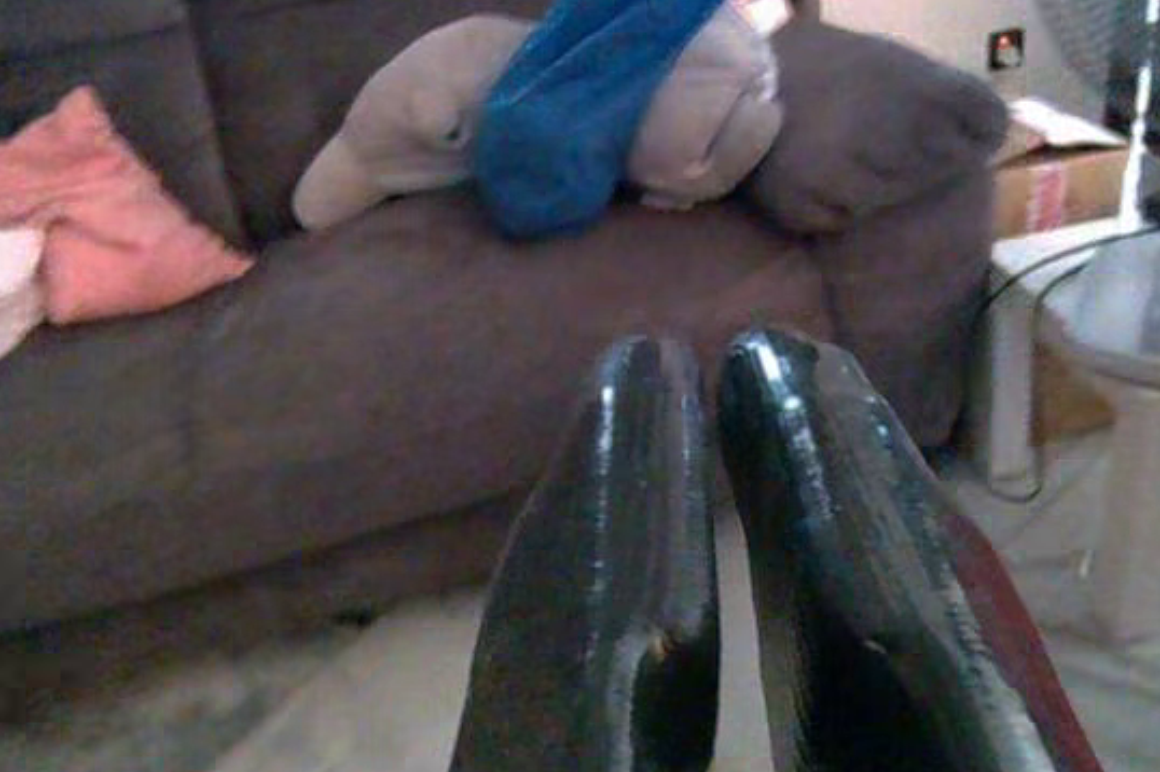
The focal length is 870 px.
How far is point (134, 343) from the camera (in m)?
0.990
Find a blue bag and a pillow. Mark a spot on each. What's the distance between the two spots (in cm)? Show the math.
Blue bag: at (568, 104), depth ≈ 96.0 cm
Pillow: at (126, 253), depth ≈ 104.5 cm
Gap across the image ≈ 56.4 cm
Depth gap = 104.5 - 96.0 = 8.5 cm
Total distance = √(gap across the image² + depth gap²) = √(56.4² + 8.5²) = 57.0 cm
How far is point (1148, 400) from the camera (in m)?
0.795
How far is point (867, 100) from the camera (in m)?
0.940
